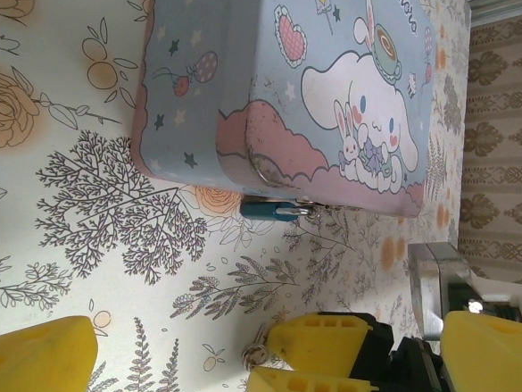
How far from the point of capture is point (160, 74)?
14.4 cm

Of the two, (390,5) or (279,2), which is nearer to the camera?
(279,2)

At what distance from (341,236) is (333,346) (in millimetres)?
107

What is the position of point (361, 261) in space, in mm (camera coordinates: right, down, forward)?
(97, 63, 334)

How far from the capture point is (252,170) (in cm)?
10.8

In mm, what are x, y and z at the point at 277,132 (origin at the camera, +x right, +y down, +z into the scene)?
(6, -21, 114)

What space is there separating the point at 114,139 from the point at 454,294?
0.165 meters

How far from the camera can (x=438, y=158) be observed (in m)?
0.525

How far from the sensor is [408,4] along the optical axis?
194mm

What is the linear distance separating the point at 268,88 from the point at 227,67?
0.052ft

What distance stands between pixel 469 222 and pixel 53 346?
2.460 feet

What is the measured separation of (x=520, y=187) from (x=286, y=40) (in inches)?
27.28

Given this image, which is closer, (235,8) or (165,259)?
(235,8)

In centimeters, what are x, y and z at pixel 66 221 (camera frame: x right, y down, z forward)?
(-7.6, 1.0, 13.5)

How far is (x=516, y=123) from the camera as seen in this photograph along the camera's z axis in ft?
2.111

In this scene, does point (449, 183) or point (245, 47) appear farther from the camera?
point (449, 183)

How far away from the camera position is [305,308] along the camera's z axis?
0.264 metres

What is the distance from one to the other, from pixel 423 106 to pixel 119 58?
18.1cm

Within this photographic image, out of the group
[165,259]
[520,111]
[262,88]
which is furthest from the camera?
[520,111]

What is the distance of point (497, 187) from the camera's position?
2.134ft

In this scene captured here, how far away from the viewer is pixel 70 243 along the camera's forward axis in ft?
0.446

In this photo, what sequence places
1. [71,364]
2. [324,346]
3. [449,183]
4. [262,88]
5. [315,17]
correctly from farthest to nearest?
[449,183]
[324,346]
[315,17]
[262,88]
[71,364]

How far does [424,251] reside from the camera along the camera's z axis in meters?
0.177
